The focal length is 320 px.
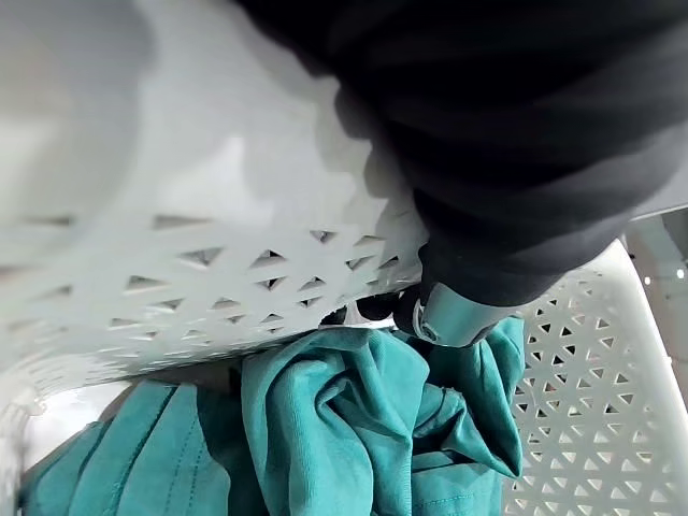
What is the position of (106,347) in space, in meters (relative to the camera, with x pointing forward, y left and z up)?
(0.083, 0.062, -0.020)

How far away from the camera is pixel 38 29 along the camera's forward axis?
3.0 cm

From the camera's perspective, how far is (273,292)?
7.4cm

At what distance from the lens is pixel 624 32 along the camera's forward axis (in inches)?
1.35

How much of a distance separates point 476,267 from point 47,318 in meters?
0.083

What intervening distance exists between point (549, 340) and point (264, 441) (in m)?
0.171

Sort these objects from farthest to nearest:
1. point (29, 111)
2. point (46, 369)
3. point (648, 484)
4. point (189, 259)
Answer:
point (648, 484)
point (46, 369)
point (189, 259)
point (29, 111)

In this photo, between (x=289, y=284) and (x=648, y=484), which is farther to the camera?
(x=648, y=484)

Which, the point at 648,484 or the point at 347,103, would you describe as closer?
the point at 347,103

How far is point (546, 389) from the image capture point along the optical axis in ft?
0.644

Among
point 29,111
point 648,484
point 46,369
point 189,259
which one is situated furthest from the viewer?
point 648,484

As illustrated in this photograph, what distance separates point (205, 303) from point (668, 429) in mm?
224

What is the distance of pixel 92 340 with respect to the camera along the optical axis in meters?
0.076

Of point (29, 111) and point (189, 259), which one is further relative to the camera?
point (189, 259)

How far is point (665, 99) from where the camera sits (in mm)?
40

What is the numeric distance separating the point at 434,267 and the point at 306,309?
37 millimetres

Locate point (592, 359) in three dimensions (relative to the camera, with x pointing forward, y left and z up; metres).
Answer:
(0.185, -0.136, -0.052)

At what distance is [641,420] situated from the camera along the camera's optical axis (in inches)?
6.70

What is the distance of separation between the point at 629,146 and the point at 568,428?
20.2cm

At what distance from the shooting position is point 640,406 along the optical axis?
0.562ft

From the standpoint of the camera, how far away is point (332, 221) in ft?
0.215

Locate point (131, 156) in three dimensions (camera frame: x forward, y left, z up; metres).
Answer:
(0.045, 0.030, 0.015)

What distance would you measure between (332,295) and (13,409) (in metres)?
0.094
